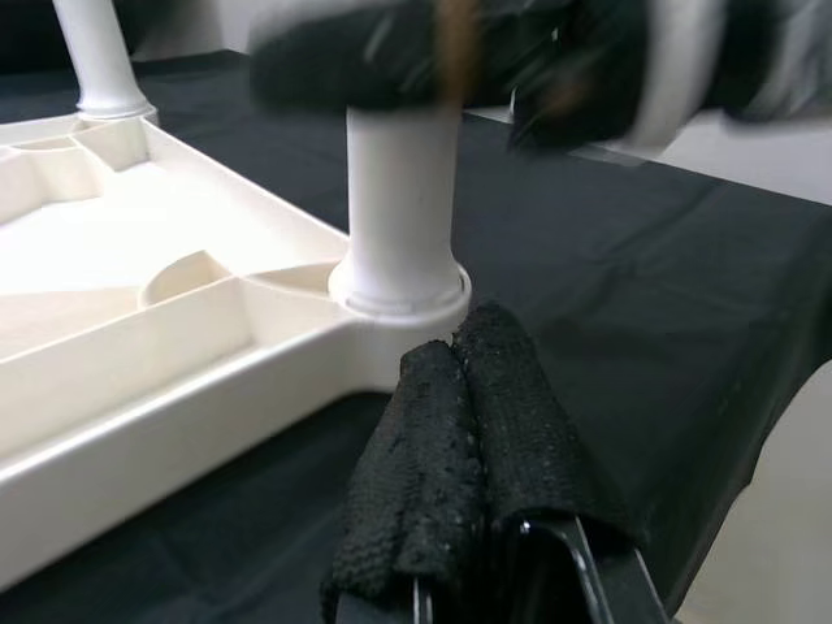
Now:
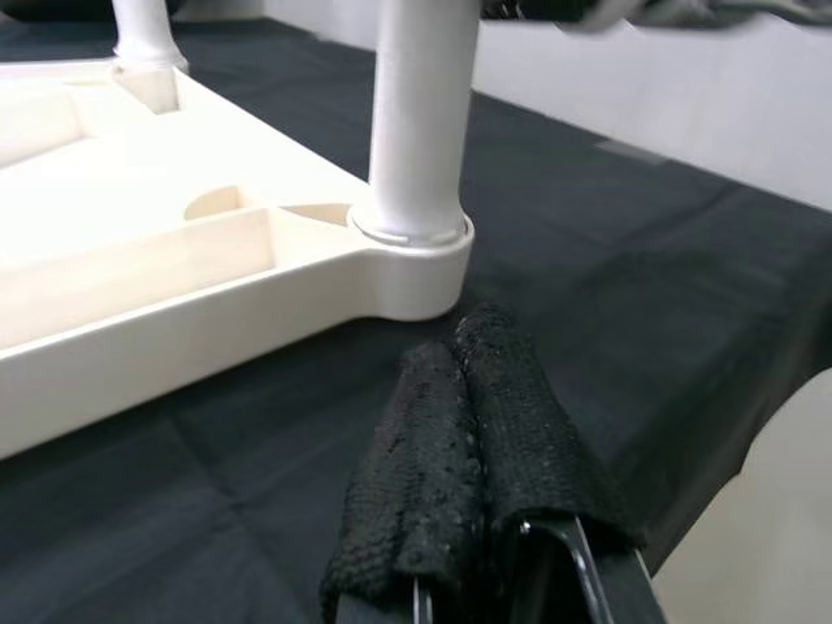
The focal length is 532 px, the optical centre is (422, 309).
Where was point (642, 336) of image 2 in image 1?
[641, 368]
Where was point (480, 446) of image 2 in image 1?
on the gripper
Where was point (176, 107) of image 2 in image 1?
[140, 162]
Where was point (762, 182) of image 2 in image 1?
[744, 176]
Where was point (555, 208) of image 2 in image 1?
[538, 231]
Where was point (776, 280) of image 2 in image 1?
[770, 285]
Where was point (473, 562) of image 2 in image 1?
on the gripper
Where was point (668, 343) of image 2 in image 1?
[668, 373]
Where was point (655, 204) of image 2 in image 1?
[639, 214]
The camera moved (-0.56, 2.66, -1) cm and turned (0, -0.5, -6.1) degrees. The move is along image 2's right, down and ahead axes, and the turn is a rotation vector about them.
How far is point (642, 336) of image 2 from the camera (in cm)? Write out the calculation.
In image 1: (641, 368)
Lens distortion: small
Without the rotation = (641, 368) rotated by (0, 0.5, 6.1) degrees = (639, 391)
Shift in y = 391 - 336 = 55 px
Pixels from centre = 391 - 309 = 82 px
Depth = (focal length * move down - pixels from centre * move ahead) / shift = (532 * 2.66 - 82 * (-1)) / 55 = (1415.12 - (-82)) / 55 = 1497.12 / 55 = 27.2 cm
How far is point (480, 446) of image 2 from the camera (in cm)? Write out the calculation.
In image 1: it moves with the camera, so can't triangulate
Depth ~ 6.5 cm
